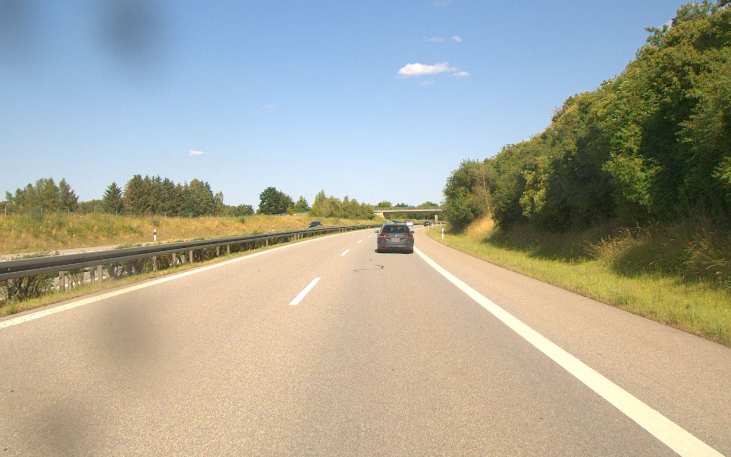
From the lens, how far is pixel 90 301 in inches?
493

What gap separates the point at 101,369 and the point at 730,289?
1363 cm

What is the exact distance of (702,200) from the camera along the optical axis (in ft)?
65.7

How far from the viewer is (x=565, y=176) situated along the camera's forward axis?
105ft

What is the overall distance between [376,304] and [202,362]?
5.63 m

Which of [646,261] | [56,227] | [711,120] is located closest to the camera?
[711,120]

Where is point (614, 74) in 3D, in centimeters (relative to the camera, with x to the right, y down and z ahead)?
(981, -578, 2686)

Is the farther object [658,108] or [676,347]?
[658,108]

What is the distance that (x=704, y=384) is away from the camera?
6586 mm

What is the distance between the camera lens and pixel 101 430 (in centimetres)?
498

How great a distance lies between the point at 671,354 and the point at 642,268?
42.6 ft

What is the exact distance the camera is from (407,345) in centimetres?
851

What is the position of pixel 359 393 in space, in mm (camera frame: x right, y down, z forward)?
(-53, 1390, 6114)

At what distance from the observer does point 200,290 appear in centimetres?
1457

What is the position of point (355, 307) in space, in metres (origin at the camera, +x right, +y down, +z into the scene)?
(-0.17, 1.32, 12.21)

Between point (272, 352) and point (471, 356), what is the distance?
7.41 ft

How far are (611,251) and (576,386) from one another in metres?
19.5

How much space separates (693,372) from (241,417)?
4685 mm

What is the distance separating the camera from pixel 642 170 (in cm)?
2291

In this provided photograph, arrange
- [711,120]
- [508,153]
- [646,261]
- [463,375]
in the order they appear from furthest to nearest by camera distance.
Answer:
[508,153], [646,261], [711,120], [463,375]

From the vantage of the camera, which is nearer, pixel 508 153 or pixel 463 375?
pixel 463 375

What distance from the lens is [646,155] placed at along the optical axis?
23.4 meters
